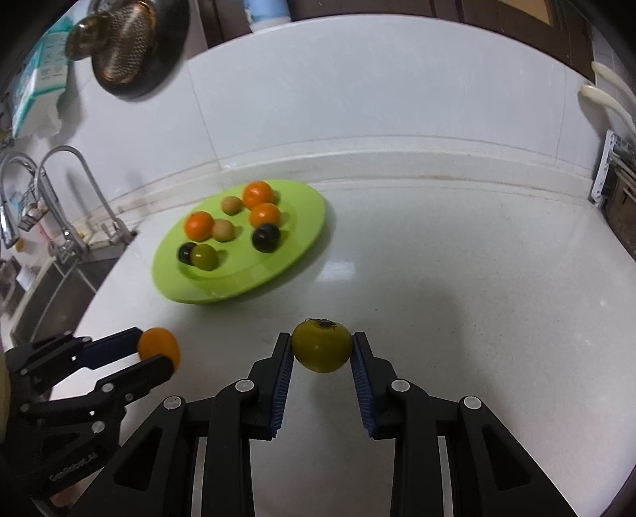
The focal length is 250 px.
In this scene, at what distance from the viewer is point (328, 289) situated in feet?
0.69

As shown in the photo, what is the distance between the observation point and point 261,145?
1.075ft

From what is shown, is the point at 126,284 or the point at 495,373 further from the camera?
the point at 126,284

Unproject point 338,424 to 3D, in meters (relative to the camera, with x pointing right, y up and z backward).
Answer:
(0.011, -0.095, -0.134)

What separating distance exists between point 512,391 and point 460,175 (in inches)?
11.95

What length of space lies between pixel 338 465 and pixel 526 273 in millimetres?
235

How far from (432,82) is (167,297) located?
406mm

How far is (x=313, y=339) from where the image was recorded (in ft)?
0.35

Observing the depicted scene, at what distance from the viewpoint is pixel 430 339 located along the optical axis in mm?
162

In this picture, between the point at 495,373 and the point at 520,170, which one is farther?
the point at 520,170

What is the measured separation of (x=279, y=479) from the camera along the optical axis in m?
0.11

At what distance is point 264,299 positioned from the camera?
0.21 meters

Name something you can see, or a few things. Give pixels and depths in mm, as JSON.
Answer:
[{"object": "orange oval fruit", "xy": [159, 347], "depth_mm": 128}, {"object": "tabletop", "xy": [457, 258], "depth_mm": 210}, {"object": "yellow-green calyx-topped fruit", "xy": [321, 346], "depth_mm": 106}, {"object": "green plate", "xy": [301, 239], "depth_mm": 235}]

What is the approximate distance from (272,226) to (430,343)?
17.8 cm

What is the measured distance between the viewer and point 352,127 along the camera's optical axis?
0.29m

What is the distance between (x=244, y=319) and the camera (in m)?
0.20

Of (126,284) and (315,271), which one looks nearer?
(315,271)

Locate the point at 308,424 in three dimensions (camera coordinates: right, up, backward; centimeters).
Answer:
(-0.8, -9.7, -13.6)
